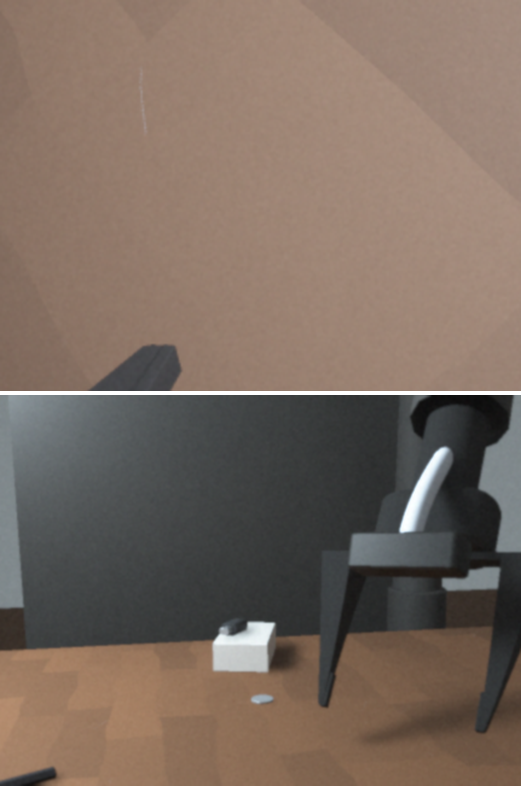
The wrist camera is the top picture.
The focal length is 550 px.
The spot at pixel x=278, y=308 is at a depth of 12cm.
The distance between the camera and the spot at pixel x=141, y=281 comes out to 14cm.
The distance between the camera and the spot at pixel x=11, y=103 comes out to 17cm.
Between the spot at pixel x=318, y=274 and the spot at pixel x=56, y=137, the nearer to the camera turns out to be the spot at pixel x=318, y=274.
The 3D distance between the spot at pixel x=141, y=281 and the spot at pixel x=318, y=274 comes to 5cm.
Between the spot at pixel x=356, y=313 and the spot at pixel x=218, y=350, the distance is 3cm.
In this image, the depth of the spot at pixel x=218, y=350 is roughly 13cm.
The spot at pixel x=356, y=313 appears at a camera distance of 12cm.
